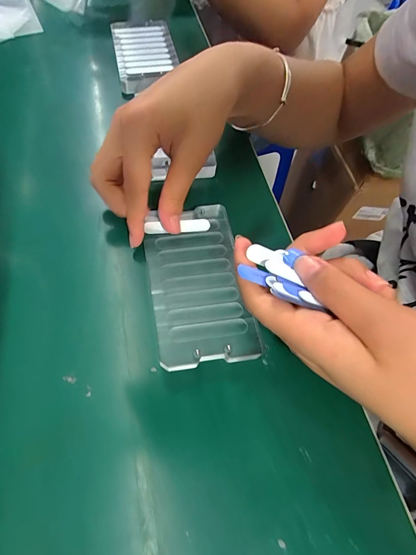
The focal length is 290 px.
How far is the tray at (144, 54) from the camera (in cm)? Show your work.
Opposite edges: (121, 22), (133, 96)
Real span ~ 8.7 cm
Span in the image = sqrt((133 - 121)**2 + (96 - 22)**2) = 75 px
Depth = focal length * real span / span in the image = 290 * 8.7 / 75 = 33.6 cm
